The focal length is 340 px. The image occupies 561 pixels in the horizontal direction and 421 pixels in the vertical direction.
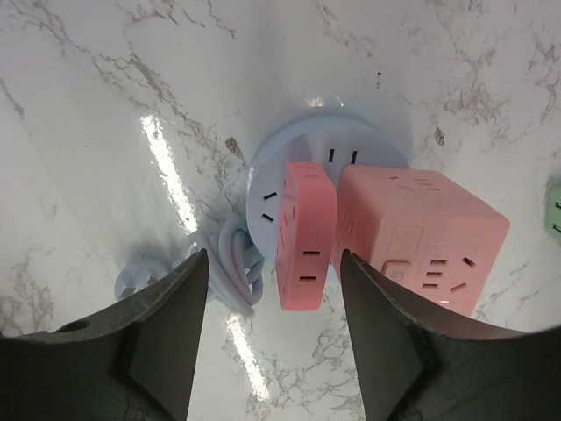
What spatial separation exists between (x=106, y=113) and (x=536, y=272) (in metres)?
0.330

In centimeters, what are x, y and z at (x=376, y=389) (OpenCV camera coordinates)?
(2.8, 5.1, 9.6)

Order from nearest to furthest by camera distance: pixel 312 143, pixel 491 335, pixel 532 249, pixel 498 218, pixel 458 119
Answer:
pixel 491 335 → pixel 498 218 → pixel 312 143 → pixel 458 119 → pixel 532 249

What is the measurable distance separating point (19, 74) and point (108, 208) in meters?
0.087

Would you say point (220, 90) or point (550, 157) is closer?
point (220, 90)

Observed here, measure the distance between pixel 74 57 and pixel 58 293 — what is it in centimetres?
16.5

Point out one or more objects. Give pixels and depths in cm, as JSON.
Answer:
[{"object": "pink cube", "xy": [421, 237], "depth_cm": 14.1}, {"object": "pink plug", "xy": [305, 232], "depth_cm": 14.0}, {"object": "round blue socket", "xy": [329, 145], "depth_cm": 18.3}]

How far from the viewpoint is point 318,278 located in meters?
0.148

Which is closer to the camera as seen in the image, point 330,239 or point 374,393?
point 374,393

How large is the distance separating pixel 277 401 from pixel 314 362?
0.059 m

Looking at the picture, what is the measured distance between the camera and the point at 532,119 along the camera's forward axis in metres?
0.214

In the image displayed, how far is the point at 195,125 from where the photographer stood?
20.2cm

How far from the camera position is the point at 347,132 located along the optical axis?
182 millimetres

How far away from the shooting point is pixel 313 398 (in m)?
0.321

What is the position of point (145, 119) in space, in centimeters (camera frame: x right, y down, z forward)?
(-7.8, -5.3, 19.8)

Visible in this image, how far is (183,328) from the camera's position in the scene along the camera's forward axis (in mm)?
109

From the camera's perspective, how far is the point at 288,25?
18.2 centimetres

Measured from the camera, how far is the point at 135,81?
7.43 inches
